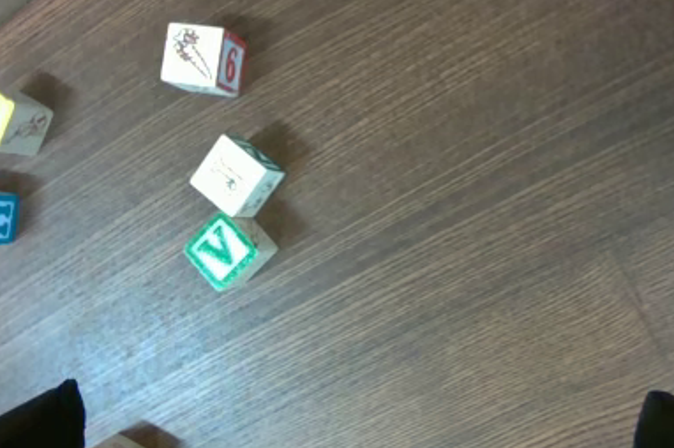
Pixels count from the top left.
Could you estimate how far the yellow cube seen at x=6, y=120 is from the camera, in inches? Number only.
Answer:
12.0
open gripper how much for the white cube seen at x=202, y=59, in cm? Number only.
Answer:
3.8
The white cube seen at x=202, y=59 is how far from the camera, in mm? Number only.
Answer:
281
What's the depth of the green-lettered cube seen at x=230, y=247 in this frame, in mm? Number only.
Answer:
279
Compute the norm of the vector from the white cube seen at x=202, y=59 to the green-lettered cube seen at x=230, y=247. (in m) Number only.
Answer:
0.094
